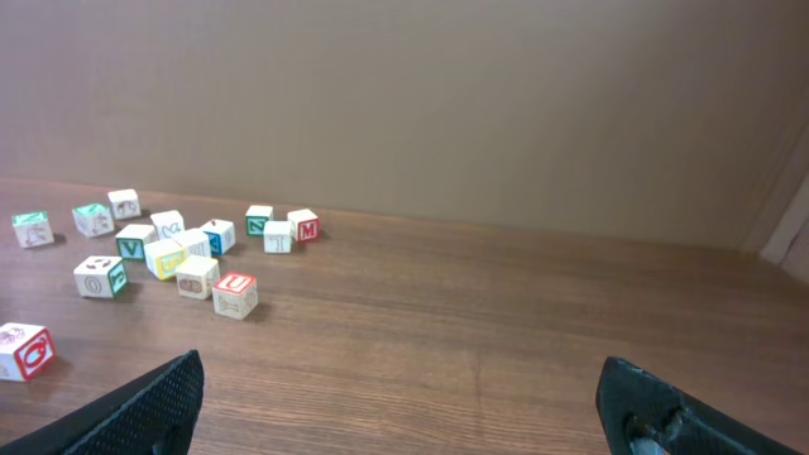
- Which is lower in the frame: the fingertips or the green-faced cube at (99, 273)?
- the fingertips
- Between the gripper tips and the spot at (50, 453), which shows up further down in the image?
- the spot at (50, 453)
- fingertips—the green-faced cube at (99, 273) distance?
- about 0.407 m
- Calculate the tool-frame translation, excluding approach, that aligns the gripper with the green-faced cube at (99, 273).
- left 0.287 m, then down 0.129 m
